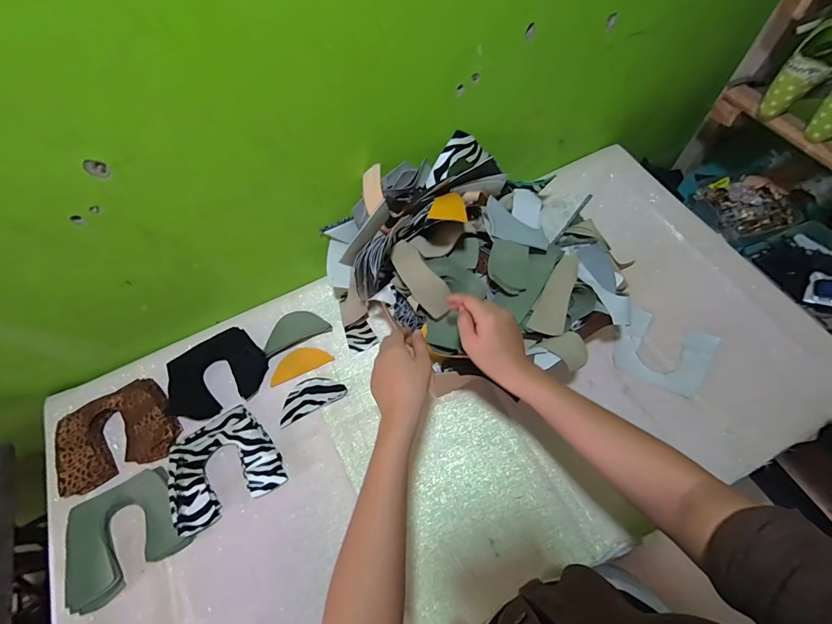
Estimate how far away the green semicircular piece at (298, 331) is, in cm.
66.9
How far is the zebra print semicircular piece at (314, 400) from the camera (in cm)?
62.8
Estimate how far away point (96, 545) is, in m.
0.54
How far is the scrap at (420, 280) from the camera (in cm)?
53.7
